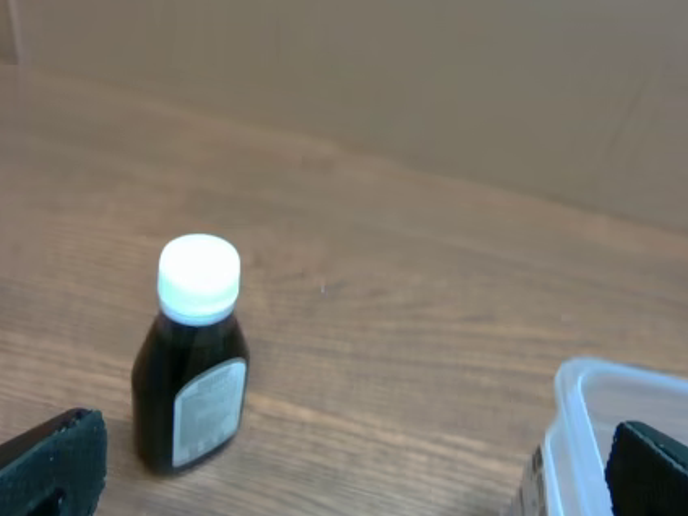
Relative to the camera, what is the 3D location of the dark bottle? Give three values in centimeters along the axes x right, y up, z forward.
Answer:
(-6.3, -3.9, 20.2)
